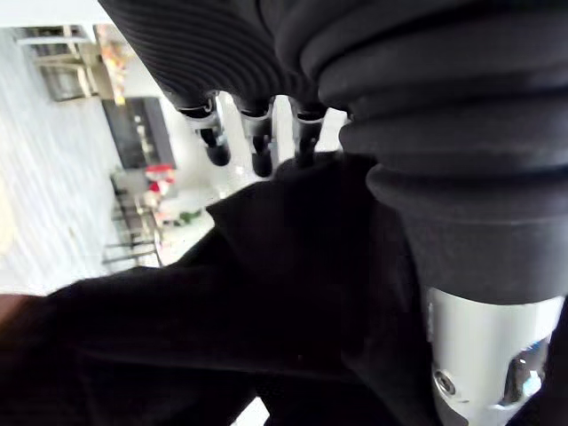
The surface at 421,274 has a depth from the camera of 7.7 cm.
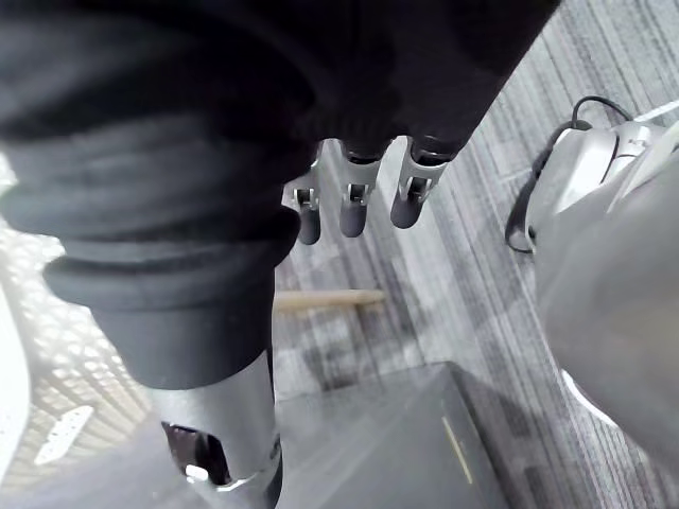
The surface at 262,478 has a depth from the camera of 7.4 cm.
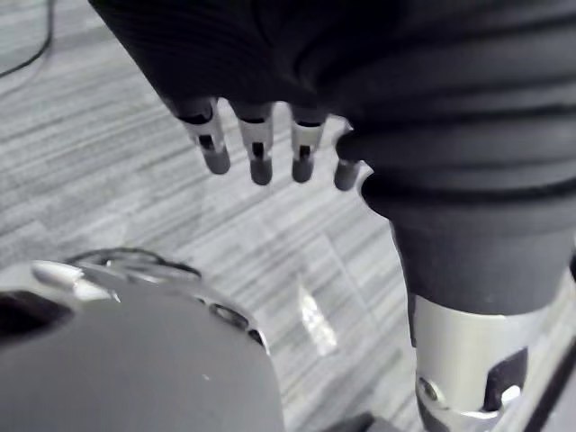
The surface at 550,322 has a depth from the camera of 111.7 cm.
